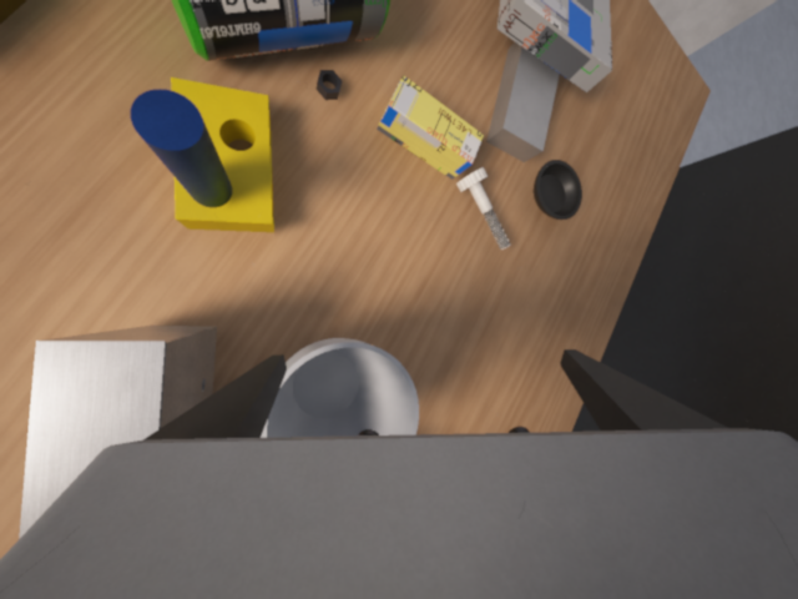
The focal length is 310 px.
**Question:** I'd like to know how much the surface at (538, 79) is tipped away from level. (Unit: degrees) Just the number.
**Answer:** 0

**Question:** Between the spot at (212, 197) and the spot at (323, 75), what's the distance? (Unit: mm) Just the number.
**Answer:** 126

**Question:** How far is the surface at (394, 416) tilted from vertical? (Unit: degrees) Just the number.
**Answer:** 4

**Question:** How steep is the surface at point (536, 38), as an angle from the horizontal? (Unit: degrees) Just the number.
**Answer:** 79

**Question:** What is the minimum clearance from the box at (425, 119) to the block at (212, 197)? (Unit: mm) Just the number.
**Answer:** 76

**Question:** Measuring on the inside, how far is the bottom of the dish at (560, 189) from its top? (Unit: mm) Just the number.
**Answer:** 10

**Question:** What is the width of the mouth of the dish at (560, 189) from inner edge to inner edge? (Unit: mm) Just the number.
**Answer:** 49

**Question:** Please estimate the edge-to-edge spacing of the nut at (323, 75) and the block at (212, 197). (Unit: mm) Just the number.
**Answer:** 40

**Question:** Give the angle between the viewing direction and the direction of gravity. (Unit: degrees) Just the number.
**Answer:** 21

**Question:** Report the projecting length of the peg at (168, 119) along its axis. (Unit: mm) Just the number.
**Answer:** 69

